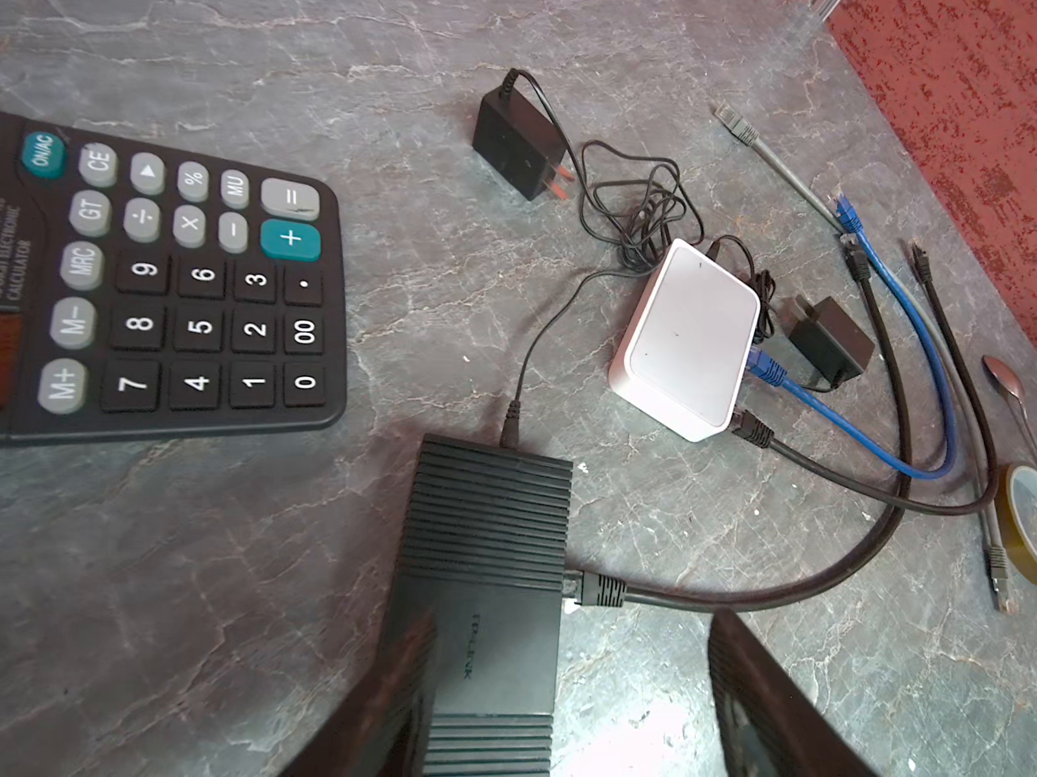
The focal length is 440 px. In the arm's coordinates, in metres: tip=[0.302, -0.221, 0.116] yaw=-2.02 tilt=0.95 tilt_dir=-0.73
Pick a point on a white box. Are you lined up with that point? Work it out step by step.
White box: pixel (675, 370)
Going straight down, the gripper lands at: (487, 625)
Gap right in the image ~ 0.096 m
Gap up in the image ~ 0.116 m
Image right, in the arm's axes = (cos(yaw), sin(yaw)) = (cos(-2.02), sin(-2.02)) = (-0.434, -0.901)
Image up, in the arm's axes = (-sin(yaw), cos(yaw)) = (0.901, -0.434)
Move = gap right * image right + gap up * image up = 0.096 * (-0.434, -0.901) + 0.116 * (0.901, -0.434) = (0.063, -0.137) m
New position = tip + move = (0.302, -0.221) + (0.063, -0.137) = (0.365, -0.358) m
Distance to move = sqrt(0.063**2 + (-0.137)**2) = 0.151 m
Lined up (within 0.02 m)? 0.151 >= 0.02, so no
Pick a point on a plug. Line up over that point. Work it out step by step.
Plug: pixel (520, 144)
Going straight down, the gripper lands at: (487, 625)
Gap right in the image ~ -0.001 m
Gap up in the image ~ 0.232 m
Image right, in the arm's axes = (cos(yaw), sin(yaw)) = (cos(-2.02), sin(-2.02)) = (-0.434, -0.901)
Image up, in the arm's axes = (-sin(yaw), cos(yaw)) = (0.901, -0.434)
Move = gap right * image right + gap up * image up = -0.001 * (-0.434, -0.901) + 0.232 * (0.901, -0.434) = (0.209, -0.100) m
New position = tip + move = (0.302, -0.221) + (0.209, -0.100) = (0.511, -0.321) m
Distance to move = sqrt(0.209**2 + (-0.100)**2) = 0.232 m
Lined up before moving (within 0.02 m)? 0.232 >= 0.02, so no
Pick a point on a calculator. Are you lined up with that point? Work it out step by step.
Calculator: pixel (152, 265)
Going straight down, the gripper lands at: (487, 625)
Gap right in the image ~ -0.137 m
Gap up in the image ~ 0.115 m
Image right, in the arm's axes = (cos(yaw), sin(yaw)) = (cos(-2.02), sin(-2.02)) = (-0.434, -0.901)
Image up, in the arm's axes = (-sin(yaw), cos(yaw)) = (0.901, -0.434)
Move = gap right * image right + gap up * image up = -0.137 * (-0.434, -0.901) + 0.115 * (0.901, -0.434) = (0.163, 0.074) m
New position = tip + move = (0.302, -0.221) + (0.163, 0.074) = (0.465, -0.147) m
Distance to move = sqrt(0.163**2 + 0.074**2) = 0.179 m
Lined up (within 0.02 m)? 0.179 >= 0.02, so no
